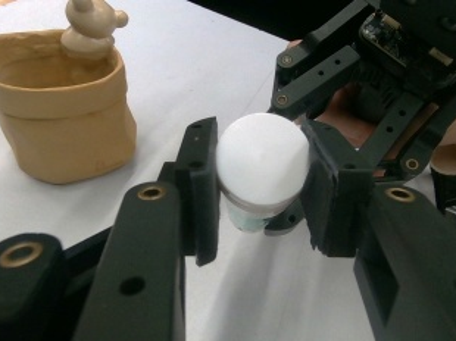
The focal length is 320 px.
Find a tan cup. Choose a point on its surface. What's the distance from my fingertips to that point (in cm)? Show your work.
Where the fingertips would meet: at (251, 162), depth ≈ 10.8 cm
Tan cup: at (56, 94), depth ≈ 16.5 cm
Forward = object depth - fingertip depth = 16.5 - 10.8 = 5.7 cm
Right of the fingertips ≈ -9.8 cm
Down from the fingertips ≈ -3.8 cm
Distance = √(forward² + right² + down²) = √(5.7² + (-9.8)² + (-3.8)²) = 12.0 cm
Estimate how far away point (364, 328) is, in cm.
19.7
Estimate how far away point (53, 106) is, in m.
0.169
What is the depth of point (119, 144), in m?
0.218
